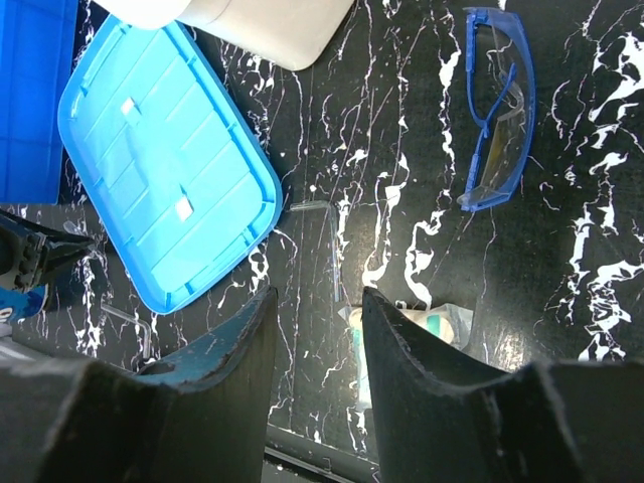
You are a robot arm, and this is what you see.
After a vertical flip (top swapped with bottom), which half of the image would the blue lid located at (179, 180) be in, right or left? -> left
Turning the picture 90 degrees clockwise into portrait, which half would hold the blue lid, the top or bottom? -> top
